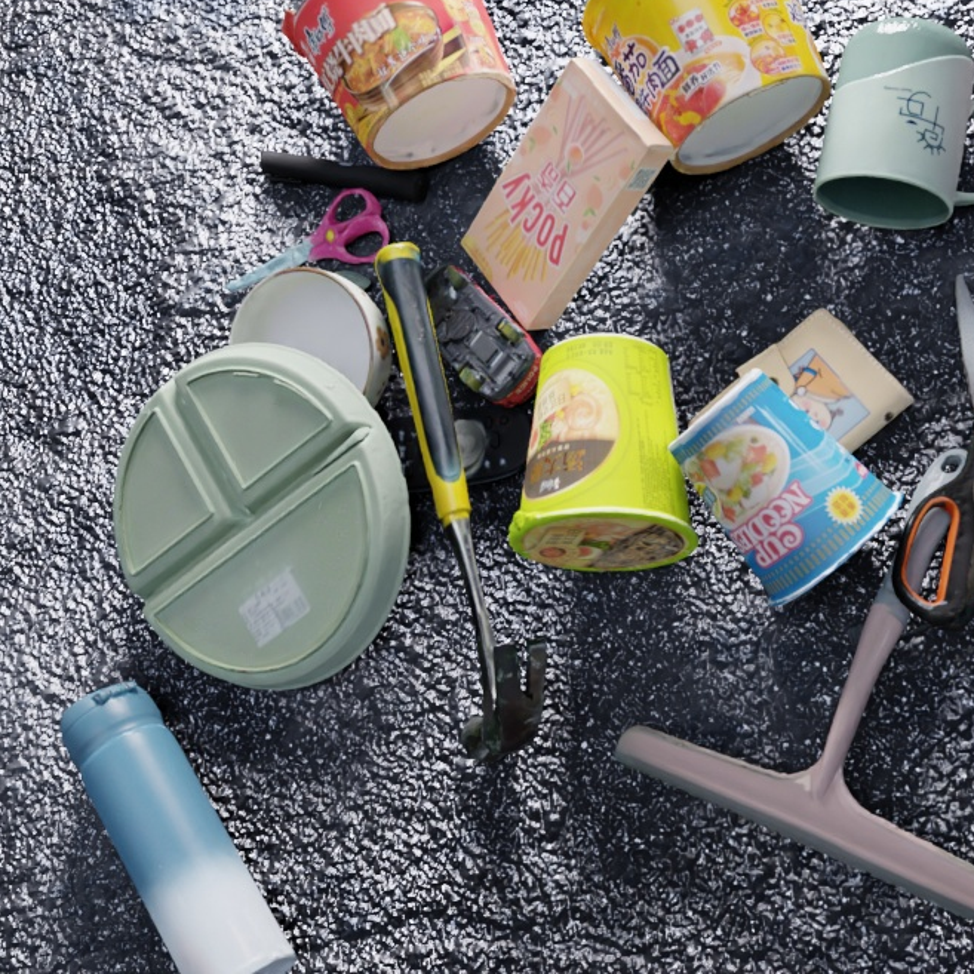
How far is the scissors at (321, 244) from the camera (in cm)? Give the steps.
Edge pixels: (235, 294), (365, 189)
Real size across the view ≈ 11.9 cm
Size in pixels = √((365 − 235)² + (294 − 189)²) = 167 px
Focal length ≈ 1360 px
Depth = focal length × real size ÷ size in pixels = 1360 × 11.9 ÷ 167 = 96.9 cm
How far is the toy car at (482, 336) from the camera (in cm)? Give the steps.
Edge pixels: (425, 283), (534, 390)
Real size across the view ≈ 10.0 cm
Size in pixels = √((534 − 425)² + (390 − 283)²) = 153 px
Depth = focal length × real size ÷ size in pixels = 1360 × 10.0 ÷ 153 = 88.9 cm
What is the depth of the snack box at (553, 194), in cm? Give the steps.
Edge pixels: (629, 97), (493, 291)
Real size across the view ≈ 15.1 cm
Size in pixels = √((629 − 493)² + (291 − 97)²) = 237 px
Depth = focal length × real size ÷ size in pixels = 1360 × 15.1 ÷ 237 = 86.6 cm
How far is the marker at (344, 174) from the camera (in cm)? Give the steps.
Edge pixels: (260, 166), (427, 188)
Real size across the view ≈ 12.0 cm
Size in pixels = √((427 − 260)² + (188 − 166)²) = 168 px
Depth = focal length × real size ÷ size in pixels = 1360 × 12.0 ÷ 168 = 97.1 cm
